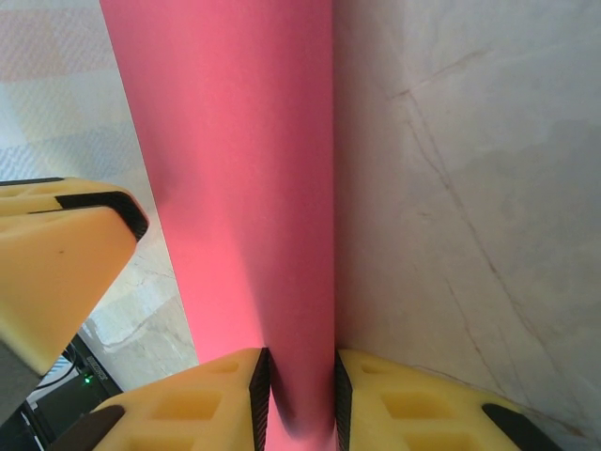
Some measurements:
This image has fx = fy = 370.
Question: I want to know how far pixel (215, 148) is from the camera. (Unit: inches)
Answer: 3.5 inches

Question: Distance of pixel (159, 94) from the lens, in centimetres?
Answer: 10.3 centimetres

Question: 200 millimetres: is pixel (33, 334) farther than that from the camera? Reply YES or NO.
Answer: NO

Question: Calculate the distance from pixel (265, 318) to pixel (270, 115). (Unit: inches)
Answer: 2.0 inches

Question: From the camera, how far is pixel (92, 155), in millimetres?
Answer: 161 millimetres

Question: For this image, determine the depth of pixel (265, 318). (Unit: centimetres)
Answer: 9.2 centimetres

